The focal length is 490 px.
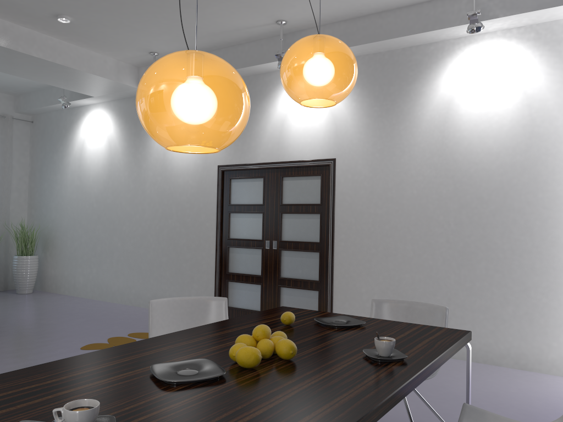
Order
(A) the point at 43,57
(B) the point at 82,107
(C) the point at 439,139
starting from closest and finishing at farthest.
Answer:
(C) the point at 439,139
(A) the point at 43,57
(B) the point at 82,107

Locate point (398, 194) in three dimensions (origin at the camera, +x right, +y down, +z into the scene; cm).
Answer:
(124, -18, 517)

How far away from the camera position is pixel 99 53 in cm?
645

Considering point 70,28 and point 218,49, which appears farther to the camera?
point 218,49

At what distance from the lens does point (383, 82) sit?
5.31 metres

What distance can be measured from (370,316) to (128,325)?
375 cm

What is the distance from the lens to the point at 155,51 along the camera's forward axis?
20.8ft

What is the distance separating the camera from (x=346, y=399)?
1.44 metres

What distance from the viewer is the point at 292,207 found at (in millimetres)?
5908

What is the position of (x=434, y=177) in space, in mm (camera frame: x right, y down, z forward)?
(1562, -339, 4973)

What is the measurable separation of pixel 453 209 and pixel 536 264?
896 millimetres

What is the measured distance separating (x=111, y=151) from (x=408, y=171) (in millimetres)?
4871

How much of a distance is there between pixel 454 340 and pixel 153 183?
18.9 feet

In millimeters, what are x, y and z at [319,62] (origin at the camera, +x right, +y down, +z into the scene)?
(160, -631, 2076)

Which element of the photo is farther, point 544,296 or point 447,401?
point 544,296

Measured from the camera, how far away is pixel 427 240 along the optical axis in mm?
4991

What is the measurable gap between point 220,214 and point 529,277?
3730mm

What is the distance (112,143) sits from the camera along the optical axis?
776cm

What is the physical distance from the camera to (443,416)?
11.0 feet

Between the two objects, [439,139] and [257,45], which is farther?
[257,45]

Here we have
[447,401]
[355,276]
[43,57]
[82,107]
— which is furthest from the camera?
[82,107]

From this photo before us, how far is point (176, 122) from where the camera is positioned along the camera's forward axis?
4.62ft

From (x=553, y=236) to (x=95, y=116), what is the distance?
6.84m
